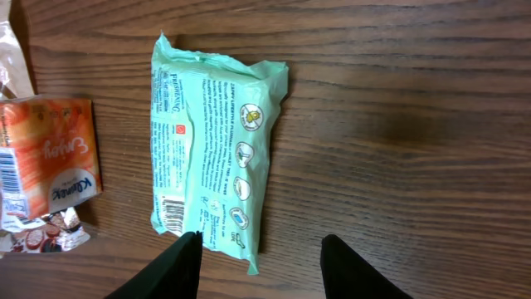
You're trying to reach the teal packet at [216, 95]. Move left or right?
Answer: left
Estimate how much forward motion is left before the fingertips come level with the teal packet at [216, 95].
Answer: 56 mm
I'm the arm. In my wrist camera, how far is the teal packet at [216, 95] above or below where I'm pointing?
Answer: up 40 mm
